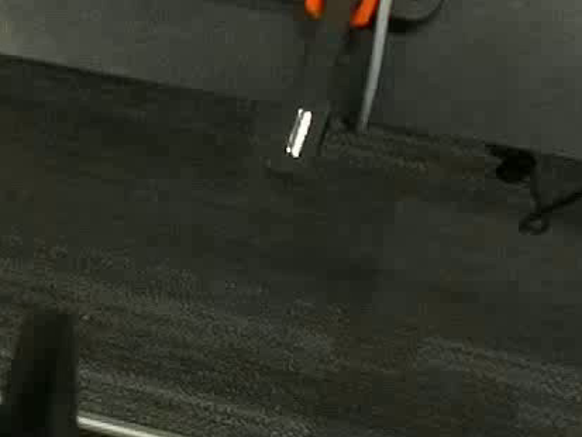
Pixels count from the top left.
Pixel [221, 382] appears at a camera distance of 1.30 metres.
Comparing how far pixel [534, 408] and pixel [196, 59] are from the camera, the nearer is pixel [196, 59].
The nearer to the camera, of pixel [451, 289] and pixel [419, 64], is pixel [419, 64].
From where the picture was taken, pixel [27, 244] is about 1.31 metres away.
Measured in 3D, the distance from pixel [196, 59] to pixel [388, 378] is 0.84 metres.
